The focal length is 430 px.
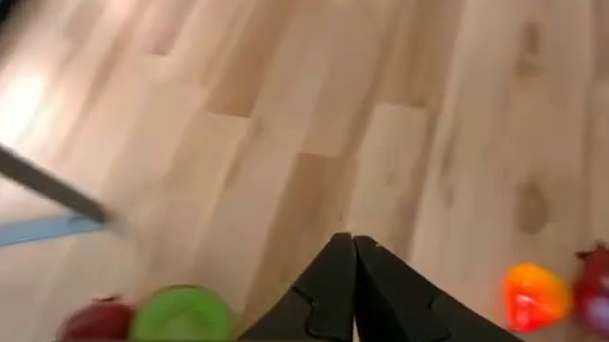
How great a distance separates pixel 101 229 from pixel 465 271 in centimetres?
24.3

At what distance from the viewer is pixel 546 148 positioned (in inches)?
10.52

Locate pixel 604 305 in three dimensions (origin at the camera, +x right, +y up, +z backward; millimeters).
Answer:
(140, -63, -193)

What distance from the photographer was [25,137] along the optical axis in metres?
0.351

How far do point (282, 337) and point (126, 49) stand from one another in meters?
0.374

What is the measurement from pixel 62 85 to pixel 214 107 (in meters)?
0.146

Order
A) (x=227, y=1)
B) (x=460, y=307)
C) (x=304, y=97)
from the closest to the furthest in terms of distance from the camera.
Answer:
(x=460, y=307) → (x=304, y=97) → (x=227, y=1)

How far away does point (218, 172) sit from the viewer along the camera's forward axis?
303 millimetres

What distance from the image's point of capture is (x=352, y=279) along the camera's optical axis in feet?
0.265

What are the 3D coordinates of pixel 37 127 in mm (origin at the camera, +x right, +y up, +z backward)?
(-219, 36, -354)

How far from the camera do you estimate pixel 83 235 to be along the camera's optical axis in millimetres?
299

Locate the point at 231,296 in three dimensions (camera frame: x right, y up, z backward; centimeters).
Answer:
(-4.5, -7.7, -26.1)

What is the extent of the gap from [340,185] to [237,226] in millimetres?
73

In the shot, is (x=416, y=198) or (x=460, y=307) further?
(x=416, y=198)

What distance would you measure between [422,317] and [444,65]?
0.277 metres

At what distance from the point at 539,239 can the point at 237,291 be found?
18.2 centimetres

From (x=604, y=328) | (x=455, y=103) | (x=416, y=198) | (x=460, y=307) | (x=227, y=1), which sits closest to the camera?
(x=460, y=307)

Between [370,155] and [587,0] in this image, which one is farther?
[587,0]

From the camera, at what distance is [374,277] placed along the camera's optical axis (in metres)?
0.080

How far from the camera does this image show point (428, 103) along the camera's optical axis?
0.297 m

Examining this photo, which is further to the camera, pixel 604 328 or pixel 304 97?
pixel 304 97

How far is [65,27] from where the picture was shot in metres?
0.404

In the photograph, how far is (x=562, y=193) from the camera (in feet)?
0.828
